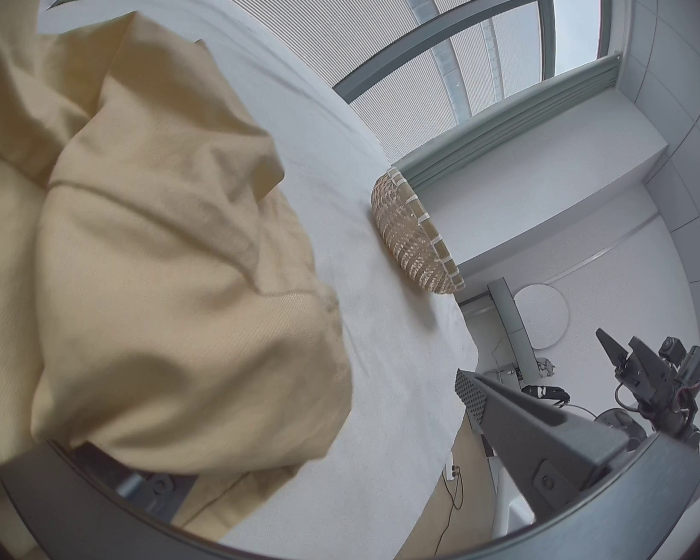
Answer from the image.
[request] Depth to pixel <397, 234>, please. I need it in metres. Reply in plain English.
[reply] Pixel <397, 234> sits 0.337 m from the camera.
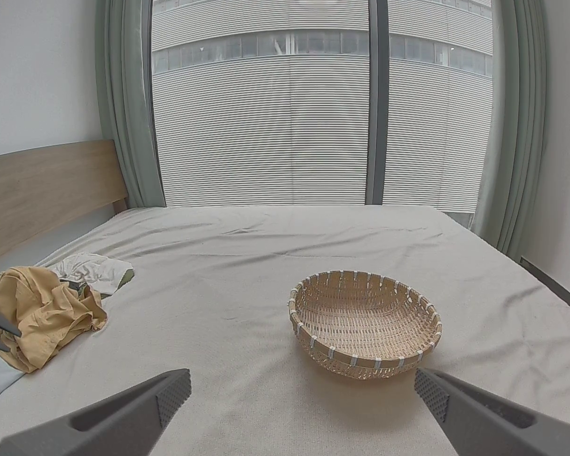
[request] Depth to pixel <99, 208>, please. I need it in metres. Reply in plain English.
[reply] Pixel <99, 208> sits 1.320 m from the camera.
